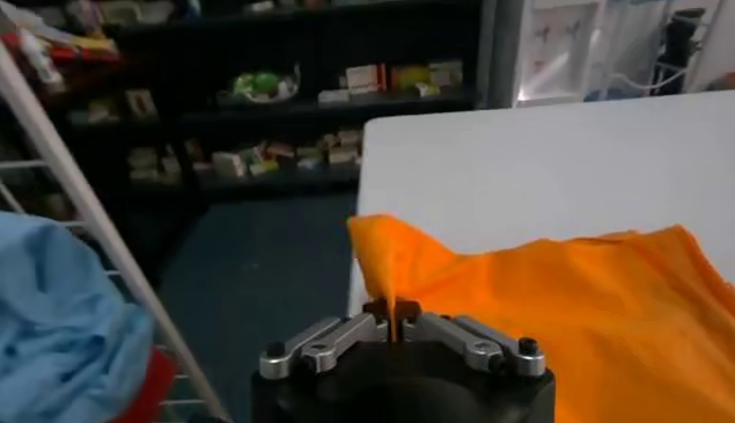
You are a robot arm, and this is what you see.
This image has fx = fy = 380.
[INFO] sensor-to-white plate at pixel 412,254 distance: Not in the image.
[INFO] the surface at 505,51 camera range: 1.51 m.
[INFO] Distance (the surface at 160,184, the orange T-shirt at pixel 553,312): 2.00 m.
